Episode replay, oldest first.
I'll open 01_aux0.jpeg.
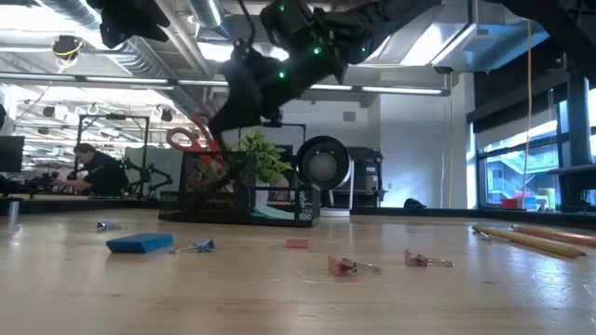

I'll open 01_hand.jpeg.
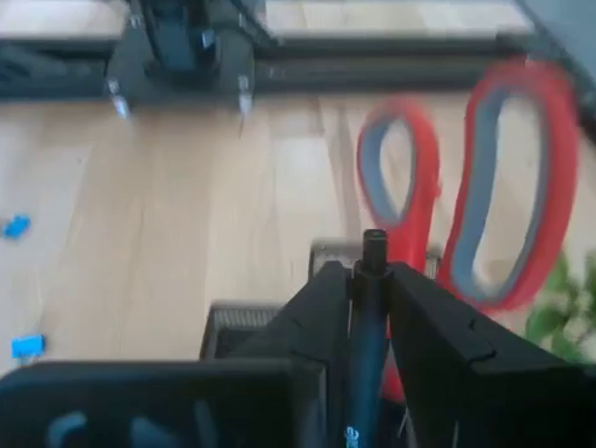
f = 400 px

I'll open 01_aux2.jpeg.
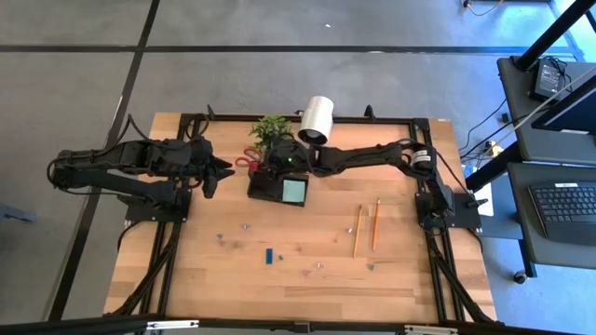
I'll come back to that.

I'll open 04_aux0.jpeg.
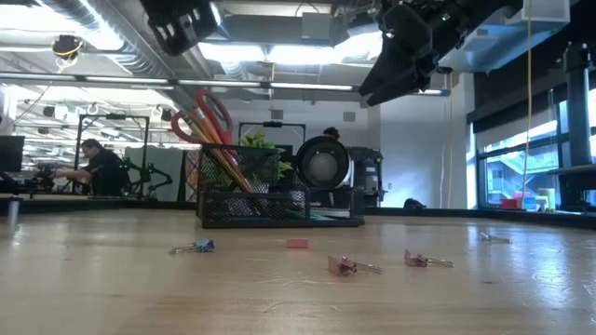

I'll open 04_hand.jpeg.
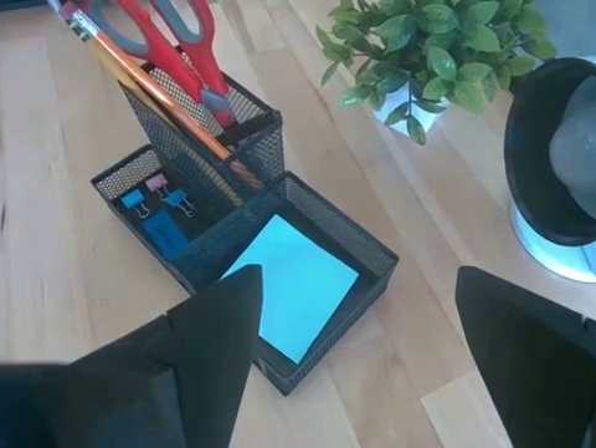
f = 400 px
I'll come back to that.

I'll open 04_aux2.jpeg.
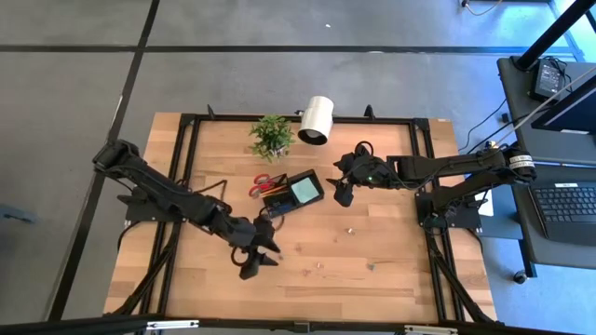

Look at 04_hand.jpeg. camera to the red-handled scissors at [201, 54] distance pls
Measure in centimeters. It's about 25.8cm away.
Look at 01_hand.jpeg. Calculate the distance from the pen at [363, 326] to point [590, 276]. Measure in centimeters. Approximately 12.6cm.
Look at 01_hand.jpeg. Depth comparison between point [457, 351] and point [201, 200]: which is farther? My answer is point [201, 200].
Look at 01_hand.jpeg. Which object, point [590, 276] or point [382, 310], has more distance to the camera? Point [590, 276] sits farther back.
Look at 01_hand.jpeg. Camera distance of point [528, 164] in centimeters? About 33.0cm from the camera.
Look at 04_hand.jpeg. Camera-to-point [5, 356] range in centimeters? Roughly 27.6cm from the viewpoint.
